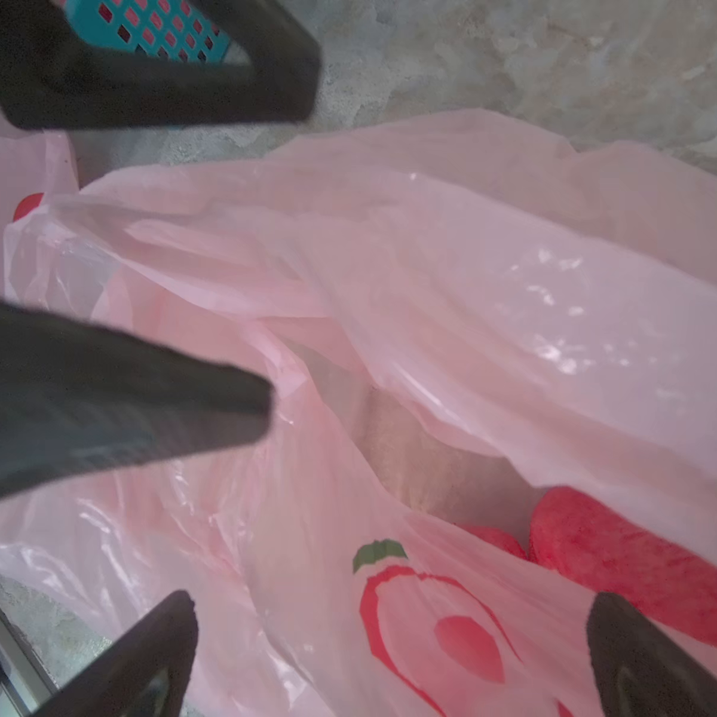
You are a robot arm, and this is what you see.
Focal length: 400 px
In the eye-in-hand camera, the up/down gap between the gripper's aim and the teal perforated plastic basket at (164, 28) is 165 mm up.
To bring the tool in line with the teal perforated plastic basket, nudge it left.
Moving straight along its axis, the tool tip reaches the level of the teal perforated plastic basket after 282 mm.
